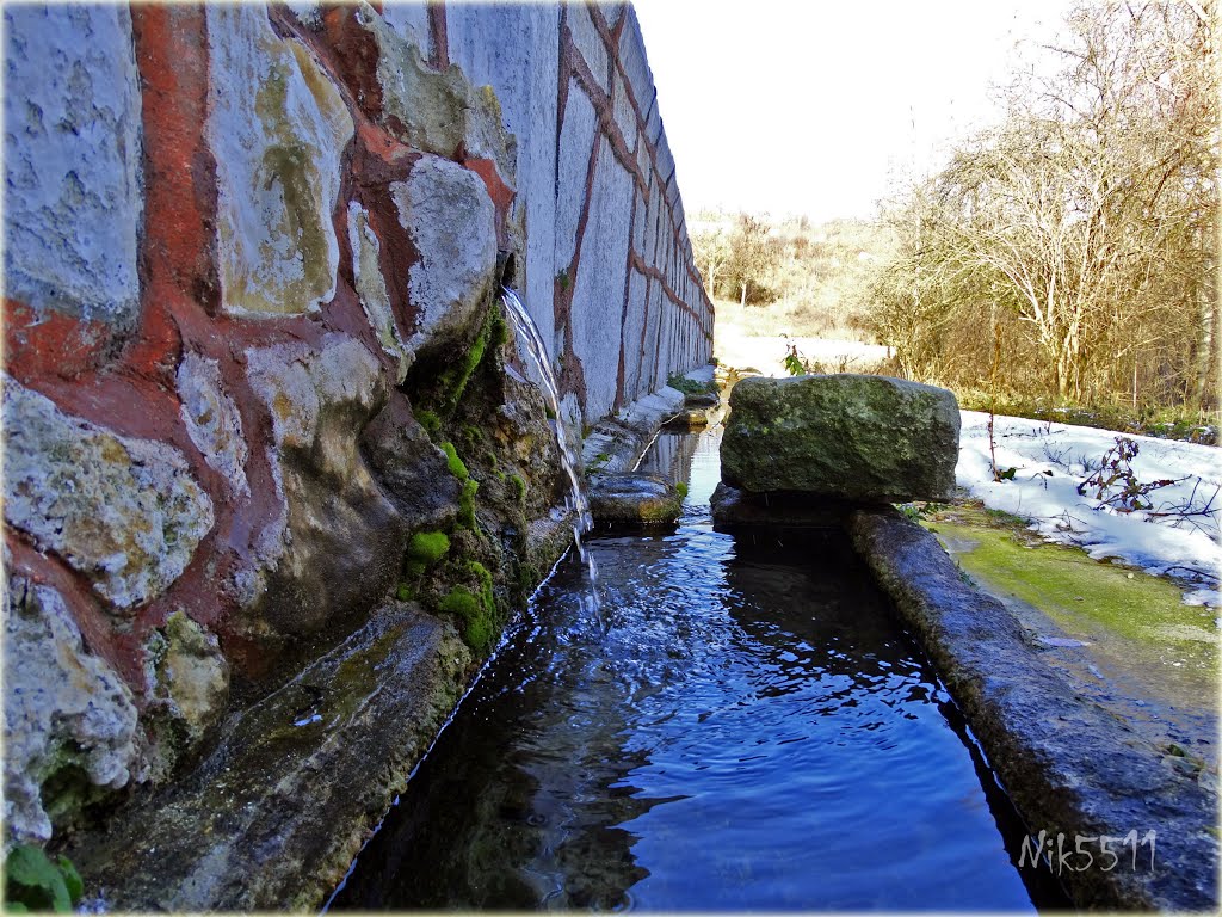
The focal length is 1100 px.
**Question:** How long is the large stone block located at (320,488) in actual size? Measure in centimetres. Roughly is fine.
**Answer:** close to 35 centimetres

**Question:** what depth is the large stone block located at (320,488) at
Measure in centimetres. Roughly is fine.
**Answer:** I'd estimate 131 centimetres.

